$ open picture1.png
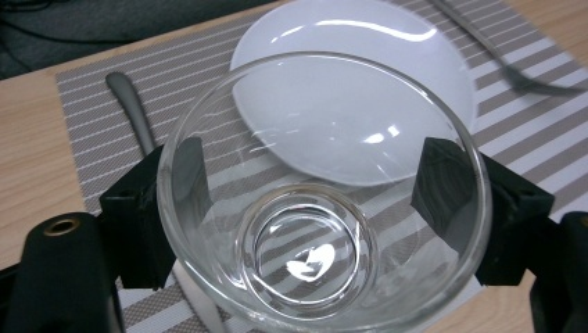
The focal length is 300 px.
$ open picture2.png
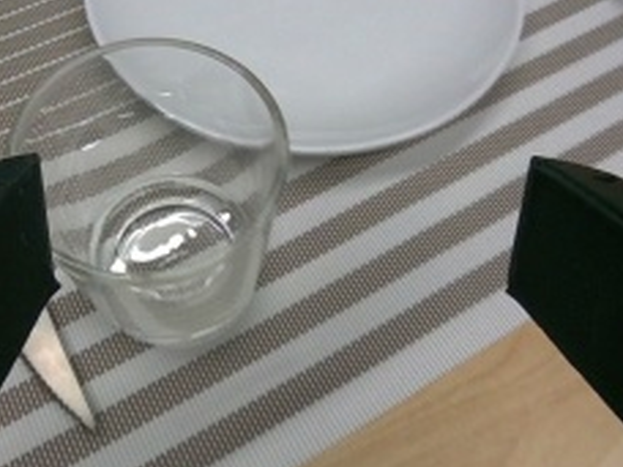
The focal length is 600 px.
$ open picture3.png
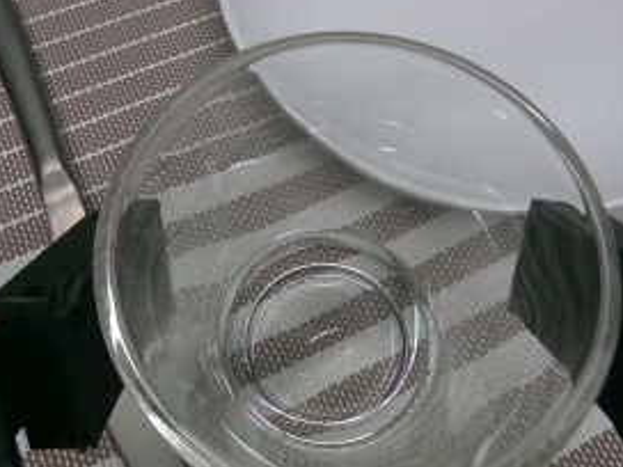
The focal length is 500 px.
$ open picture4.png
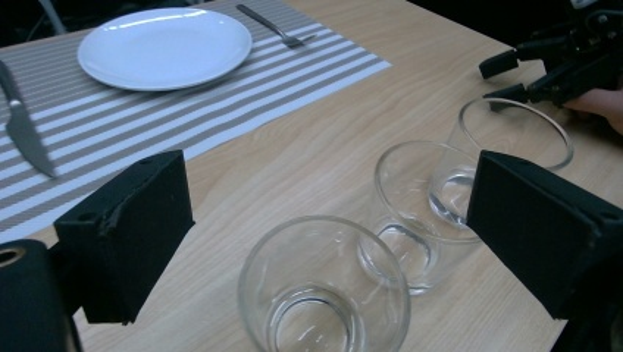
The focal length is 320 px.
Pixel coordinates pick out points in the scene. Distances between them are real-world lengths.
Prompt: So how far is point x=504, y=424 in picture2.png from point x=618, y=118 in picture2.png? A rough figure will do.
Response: 148 millimetres

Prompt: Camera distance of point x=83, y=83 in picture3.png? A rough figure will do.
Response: 177 millimetres

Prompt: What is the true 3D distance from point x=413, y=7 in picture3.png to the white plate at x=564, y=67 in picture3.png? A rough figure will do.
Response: 58 millimetres

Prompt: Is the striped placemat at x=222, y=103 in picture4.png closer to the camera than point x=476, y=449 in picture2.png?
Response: No

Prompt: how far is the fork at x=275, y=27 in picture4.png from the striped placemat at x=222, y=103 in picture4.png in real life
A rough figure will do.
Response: 190 millimetres

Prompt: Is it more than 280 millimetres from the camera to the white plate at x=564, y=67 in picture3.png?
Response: No

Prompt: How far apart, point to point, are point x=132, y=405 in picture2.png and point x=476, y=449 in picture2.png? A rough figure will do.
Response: 118 millimetres

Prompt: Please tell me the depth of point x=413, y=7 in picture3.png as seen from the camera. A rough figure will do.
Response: 185 millimetres

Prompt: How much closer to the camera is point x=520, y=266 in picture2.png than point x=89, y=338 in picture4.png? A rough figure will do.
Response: 90 millimetres

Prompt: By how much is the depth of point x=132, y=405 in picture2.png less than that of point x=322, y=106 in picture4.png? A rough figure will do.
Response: 155 millimetres

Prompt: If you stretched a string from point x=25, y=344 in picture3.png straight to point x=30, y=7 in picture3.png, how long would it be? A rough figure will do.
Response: 170 millimetres

